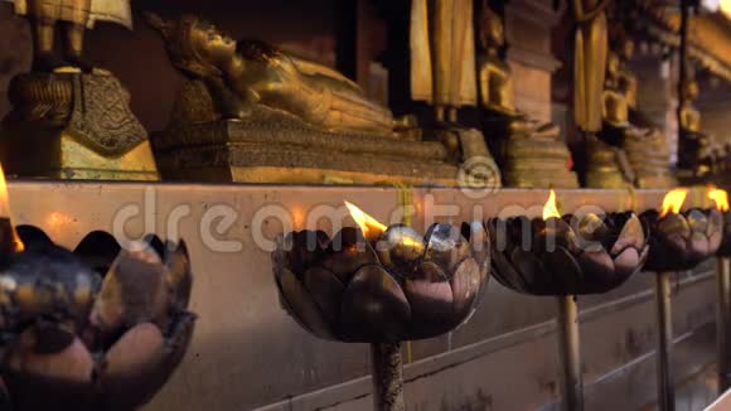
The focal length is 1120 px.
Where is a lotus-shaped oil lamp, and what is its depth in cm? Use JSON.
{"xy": [567, 251], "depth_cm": 141.7}
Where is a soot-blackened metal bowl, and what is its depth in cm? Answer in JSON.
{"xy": [383, 281], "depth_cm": 114.9}
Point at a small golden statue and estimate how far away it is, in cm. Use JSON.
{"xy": [281, 120], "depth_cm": 183.4}
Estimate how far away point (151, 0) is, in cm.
218.4
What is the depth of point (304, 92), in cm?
189.4
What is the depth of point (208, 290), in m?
1.43
